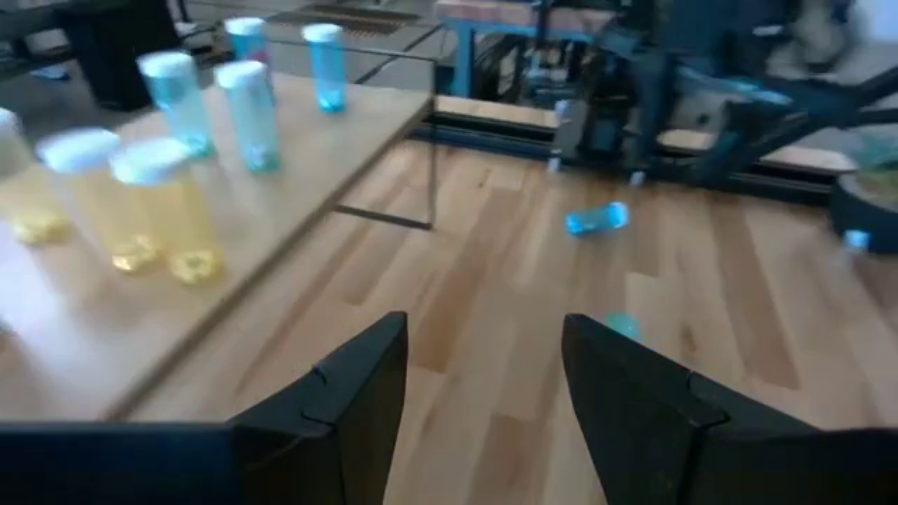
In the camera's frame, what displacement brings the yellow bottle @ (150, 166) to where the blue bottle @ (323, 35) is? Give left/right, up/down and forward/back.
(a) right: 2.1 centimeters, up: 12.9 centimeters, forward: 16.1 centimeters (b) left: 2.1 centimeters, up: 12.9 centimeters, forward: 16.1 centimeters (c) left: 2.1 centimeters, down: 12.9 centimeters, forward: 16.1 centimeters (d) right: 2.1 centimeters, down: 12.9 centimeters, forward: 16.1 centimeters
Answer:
(a)
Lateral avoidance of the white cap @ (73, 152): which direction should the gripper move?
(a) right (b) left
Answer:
(a)
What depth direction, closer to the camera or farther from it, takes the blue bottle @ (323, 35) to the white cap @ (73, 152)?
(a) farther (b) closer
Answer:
(b)
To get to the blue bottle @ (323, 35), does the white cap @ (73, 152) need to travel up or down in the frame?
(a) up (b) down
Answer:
(a)
